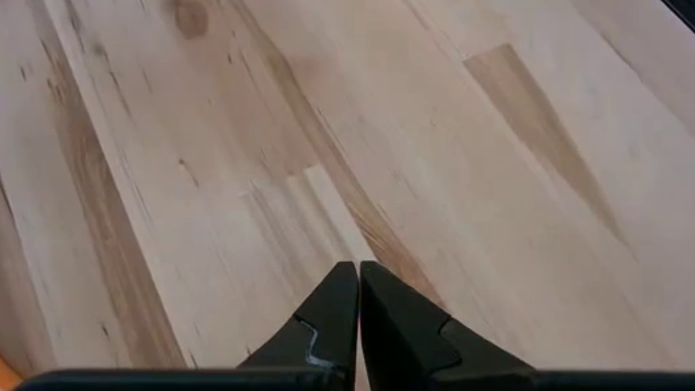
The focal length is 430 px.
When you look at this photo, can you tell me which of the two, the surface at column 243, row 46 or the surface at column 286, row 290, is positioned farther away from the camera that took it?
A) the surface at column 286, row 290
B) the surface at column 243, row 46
B
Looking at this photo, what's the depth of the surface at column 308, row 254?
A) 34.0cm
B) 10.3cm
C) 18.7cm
C
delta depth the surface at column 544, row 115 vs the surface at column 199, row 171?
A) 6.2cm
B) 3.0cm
B
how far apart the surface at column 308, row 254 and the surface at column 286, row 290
1.8cm
